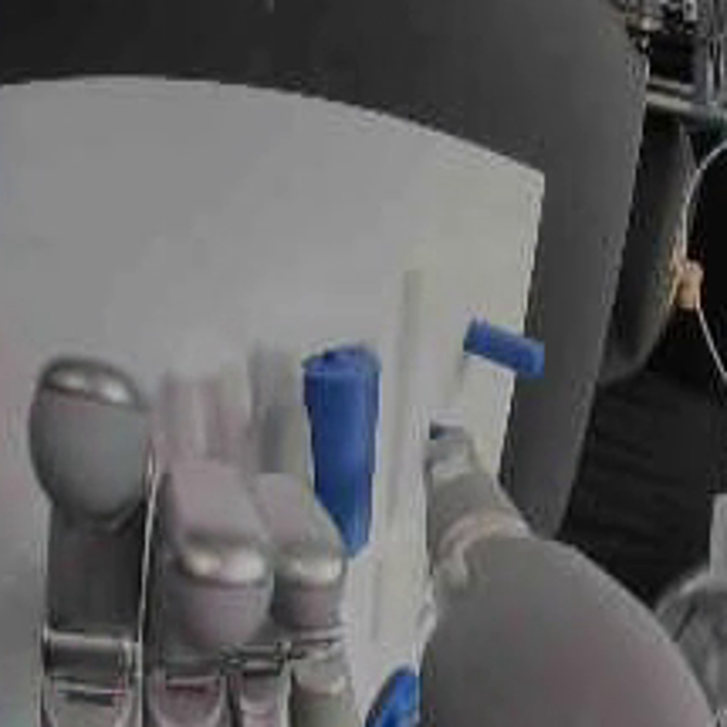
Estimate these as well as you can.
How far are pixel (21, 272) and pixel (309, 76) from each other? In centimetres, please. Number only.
10.9
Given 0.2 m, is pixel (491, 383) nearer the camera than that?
nope
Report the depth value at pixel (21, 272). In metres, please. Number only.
0.096
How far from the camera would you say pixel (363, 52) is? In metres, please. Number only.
0.177
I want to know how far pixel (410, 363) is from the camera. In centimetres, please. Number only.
23.3
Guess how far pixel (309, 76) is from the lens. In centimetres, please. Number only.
16.0
